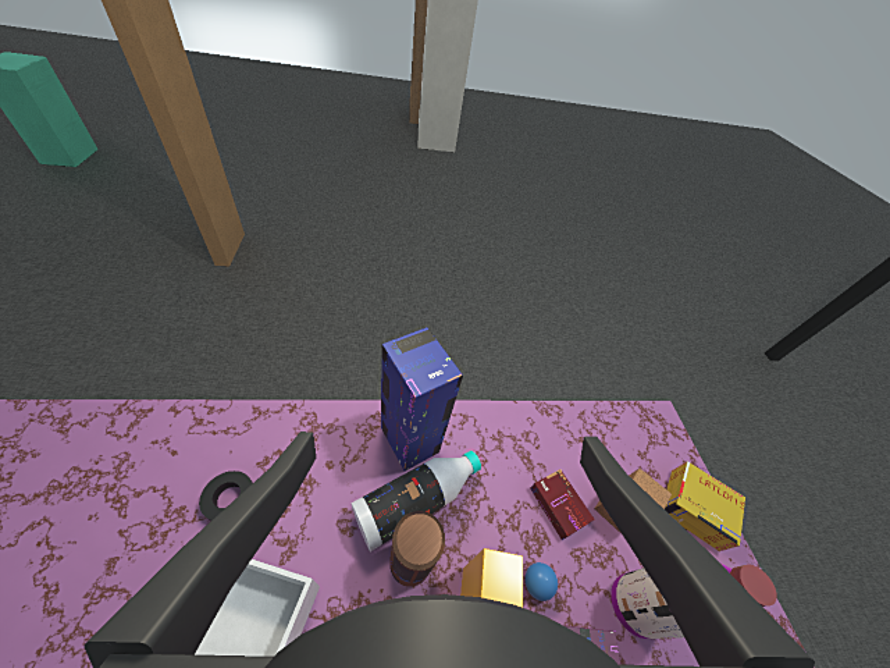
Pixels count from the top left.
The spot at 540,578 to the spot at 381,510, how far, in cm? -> 20.8 centimetres.
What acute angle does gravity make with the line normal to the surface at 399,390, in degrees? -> 90°.
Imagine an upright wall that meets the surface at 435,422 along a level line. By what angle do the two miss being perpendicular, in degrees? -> 90°.
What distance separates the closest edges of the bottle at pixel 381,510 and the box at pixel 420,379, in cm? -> 1.2 centimetres.
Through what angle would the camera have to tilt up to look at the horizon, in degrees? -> 49°.
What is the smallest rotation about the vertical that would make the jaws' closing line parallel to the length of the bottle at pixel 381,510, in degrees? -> 33°.
